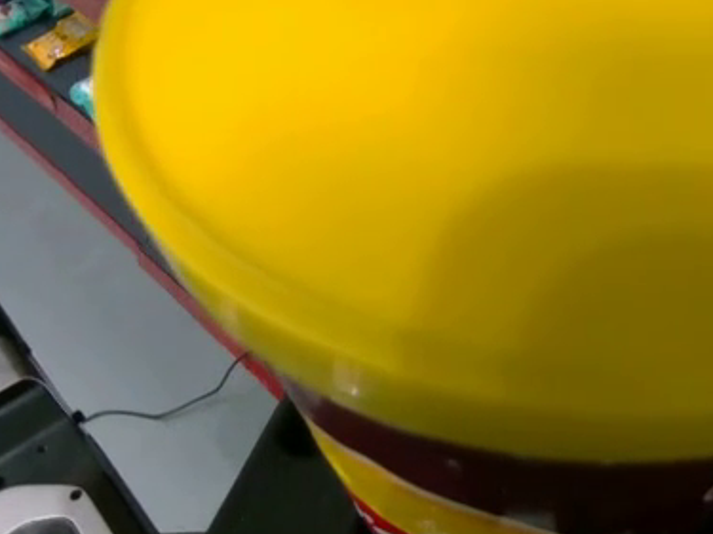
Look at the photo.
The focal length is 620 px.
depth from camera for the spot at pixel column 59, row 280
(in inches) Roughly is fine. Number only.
64
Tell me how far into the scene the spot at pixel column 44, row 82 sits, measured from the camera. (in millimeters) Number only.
1231
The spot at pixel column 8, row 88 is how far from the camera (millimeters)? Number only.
1861
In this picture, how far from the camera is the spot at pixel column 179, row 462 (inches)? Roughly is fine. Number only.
51
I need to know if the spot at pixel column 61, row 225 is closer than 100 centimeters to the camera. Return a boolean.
False
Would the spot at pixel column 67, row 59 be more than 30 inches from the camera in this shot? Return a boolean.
True
